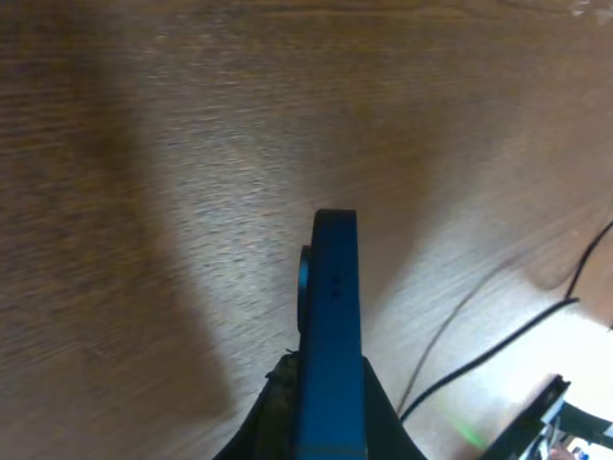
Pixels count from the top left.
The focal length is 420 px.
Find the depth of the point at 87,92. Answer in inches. Maybe 3.4 inches.
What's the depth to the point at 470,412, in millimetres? I'd say 363 millimetres.
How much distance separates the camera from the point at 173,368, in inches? Its depth is about 5.1 inches.
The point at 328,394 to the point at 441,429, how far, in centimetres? That's roughly 32.1 centimetres.
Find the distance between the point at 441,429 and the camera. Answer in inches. Roughly 13.0 inches.
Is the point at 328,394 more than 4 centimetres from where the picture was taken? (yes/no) Yes
